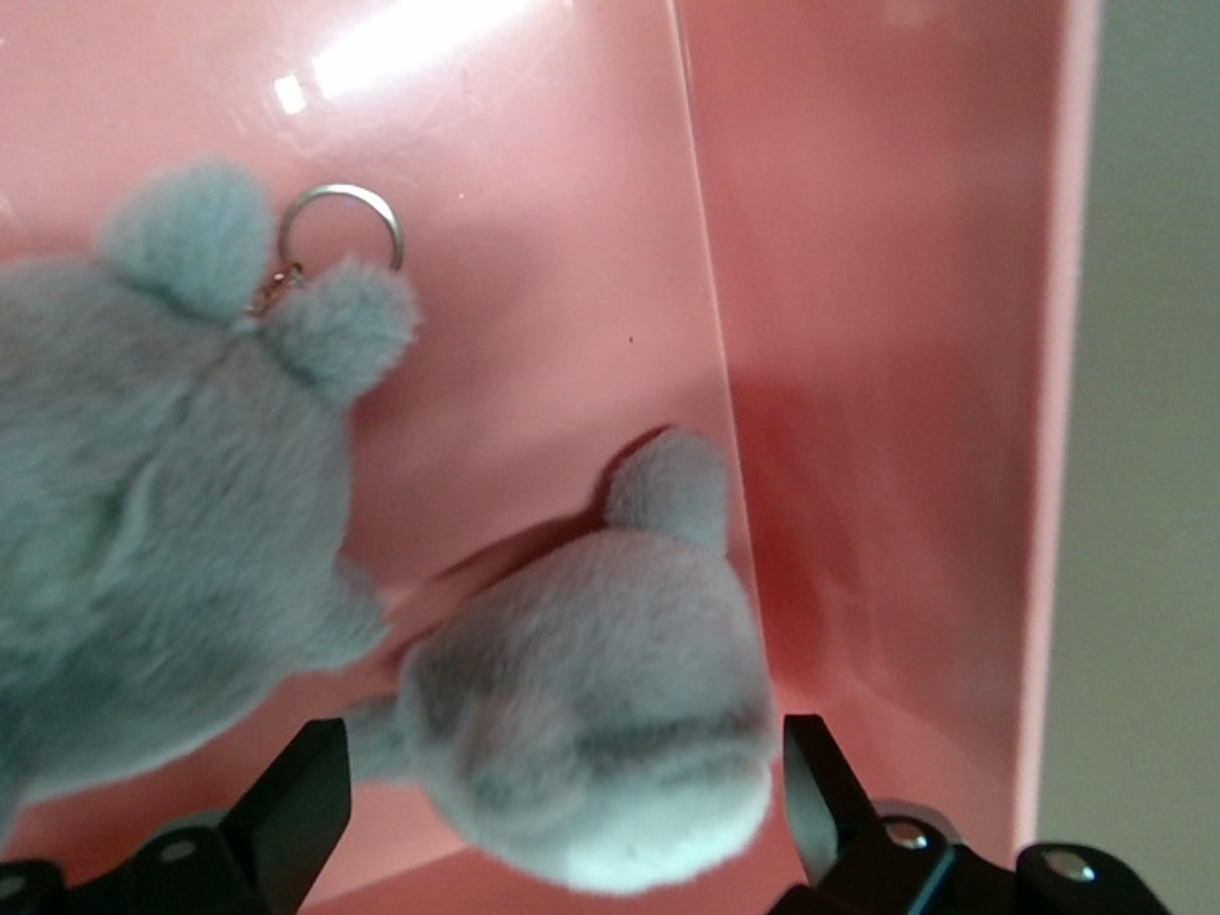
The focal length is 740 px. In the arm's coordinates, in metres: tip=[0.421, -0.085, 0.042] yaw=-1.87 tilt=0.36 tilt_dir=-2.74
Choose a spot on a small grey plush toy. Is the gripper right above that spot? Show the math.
Small grey plush toy: pixel (582, 723)
Spot straight below the gripper: (565, 728)
Gap right in the image ≈ 0.000 m
Gap up in the image ≈ 0.020 m
Image right, in the arm's axes = (cos(yaw), sin(yaw)) = (cos(-1.87), sin(-1.87)) = (-0.295, -0.956)
Image up, in the arm's axes = (-sin(yaw), cos(yaw)) = (0.956, -0.295)
Move = gap right × image right + gap up × image up = 0.000 × (-0.295, -0.956) + 0.020 × (0.956, -0.295) = (0.019, -0.006) m
New position = tip + move = (0.421, -0.085) + (0.019, -0.006) = (0.440, -0.091) m
Length of the move = √(0.019² + (-0.006)²) = 0.01992 m
Lined up (within 0.02 m)? 0.01992 < 0.02, so yes
